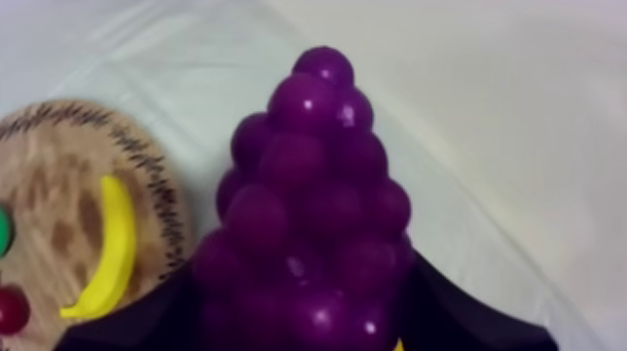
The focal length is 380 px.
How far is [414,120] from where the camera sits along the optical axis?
0.469m

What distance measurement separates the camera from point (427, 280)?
0.315ft

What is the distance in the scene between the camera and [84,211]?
1.093 ft

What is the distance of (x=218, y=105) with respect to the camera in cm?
41.0

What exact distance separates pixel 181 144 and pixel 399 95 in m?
0.268

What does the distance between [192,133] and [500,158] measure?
0.369 meters

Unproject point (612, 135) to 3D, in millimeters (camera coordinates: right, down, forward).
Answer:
(328, -45, 318)

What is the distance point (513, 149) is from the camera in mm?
416

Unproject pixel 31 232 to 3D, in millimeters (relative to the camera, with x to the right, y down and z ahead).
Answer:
(-291, 58, 308)

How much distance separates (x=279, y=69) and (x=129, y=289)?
300 mm

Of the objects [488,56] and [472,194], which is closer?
[488,56]

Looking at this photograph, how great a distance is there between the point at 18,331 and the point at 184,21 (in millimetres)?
403

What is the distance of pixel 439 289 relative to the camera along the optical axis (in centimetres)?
9.1

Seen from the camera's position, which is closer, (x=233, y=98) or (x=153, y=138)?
(x=153, y=138)

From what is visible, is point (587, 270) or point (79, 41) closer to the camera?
point (79, 41)

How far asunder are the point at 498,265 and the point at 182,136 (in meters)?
0.441

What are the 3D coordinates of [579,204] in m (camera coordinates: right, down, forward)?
(0.341, 0.037, 0.398)

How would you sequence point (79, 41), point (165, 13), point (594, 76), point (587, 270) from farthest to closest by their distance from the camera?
point (587, 270) > point (165, 13) > point (79, 41) > point (594, 76)

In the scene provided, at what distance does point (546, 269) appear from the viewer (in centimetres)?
48.9

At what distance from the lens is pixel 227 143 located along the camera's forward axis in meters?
0.402

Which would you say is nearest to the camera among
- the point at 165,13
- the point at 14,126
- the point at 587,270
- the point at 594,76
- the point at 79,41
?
the point at 594,76

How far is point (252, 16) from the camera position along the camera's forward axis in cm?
45.6

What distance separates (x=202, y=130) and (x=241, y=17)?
166 millimetres
